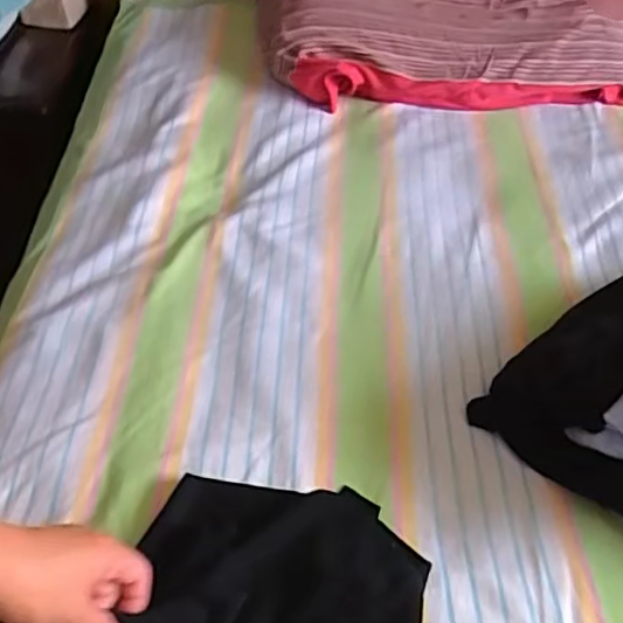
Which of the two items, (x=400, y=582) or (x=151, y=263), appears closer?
(x=400, y=582)

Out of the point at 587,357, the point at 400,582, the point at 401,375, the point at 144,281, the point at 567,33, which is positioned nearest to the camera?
the point at 400,582

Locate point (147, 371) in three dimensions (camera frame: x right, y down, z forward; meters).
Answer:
(-0.159, 0.059, 0.714)

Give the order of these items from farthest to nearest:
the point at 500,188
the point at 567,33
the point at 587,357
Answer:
1. the point at 567,33
2. the point at 500,188
3. the point at 587,357

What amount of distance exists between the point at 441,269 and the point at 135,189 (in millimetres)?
391

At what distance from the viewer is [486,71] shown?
3.443 feet

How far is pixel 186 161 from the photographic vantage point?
0.949m

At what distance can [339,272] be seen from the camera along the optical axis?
2.685 ft

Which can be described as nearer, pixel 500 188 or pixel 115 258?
pixel 115 258

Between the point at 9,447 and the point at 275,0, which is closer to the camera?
the point at 9,447

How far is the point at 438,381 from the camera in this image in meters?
0.706

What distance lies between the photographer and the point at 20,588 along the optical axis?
413 millimetres

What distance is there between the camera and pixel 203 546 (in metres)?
0.551

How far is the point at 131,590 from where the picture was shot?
1.633 ft

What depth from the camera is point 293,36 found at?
1.033 m

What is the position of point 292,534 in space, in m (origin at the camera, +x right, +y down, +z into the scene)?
(-0.014, 0.175, 0.556)

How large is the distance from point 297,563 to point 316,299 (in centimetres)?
31.6

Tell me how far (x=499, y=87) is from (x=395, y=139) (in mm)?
183

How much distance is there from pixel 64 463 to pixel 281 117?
599mm

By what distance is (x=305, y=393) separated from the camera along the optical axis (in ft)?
2.233

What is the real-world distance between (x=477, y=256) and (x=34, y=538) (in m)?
0.572

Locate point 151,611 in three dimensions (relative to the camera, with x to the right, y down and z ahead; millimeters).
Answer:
(-112, 212, 503)

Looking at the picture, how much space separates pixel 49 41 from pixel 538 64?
32.51 inches
